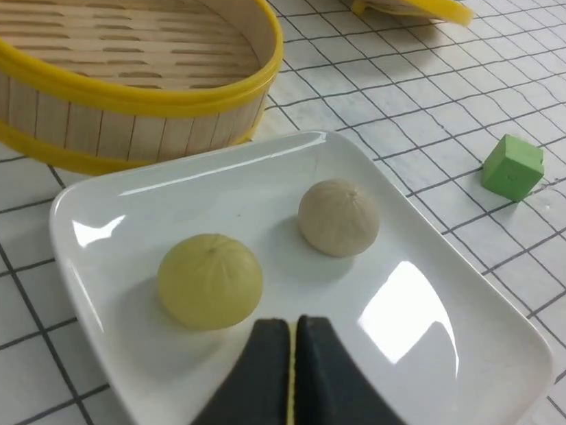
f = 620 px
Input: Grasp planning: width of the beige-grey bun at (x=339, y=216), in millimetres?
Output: approx. 51 millimetres
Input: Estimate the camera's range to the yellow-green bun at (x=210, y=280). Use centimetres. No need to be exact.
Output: approx. 30 centimetres
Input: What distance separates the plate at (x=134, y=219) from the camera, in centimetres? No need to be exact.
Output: approx. 36 centimetres
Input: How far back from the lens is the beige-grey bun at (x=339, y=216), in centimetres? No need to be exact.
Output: approx. 37 centimetres
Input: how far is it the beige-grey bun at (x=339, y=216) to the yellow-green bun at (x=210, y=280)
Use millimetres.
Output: approx. 101 millimetres
